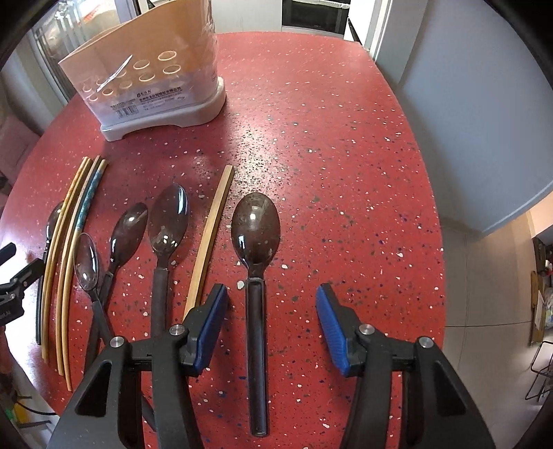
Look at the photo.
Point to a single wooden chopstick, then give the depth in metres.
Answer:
x=207, y=242, 0.136m
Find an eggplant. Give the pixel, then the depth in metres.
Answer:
eggplant not visible
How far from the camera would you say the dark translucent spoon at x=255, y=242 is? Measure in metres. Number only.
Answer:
0.135
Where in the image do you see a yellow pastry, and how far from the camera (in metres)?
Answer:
not found
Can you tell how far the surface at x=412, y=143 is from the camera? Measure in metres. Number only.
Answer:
0.178
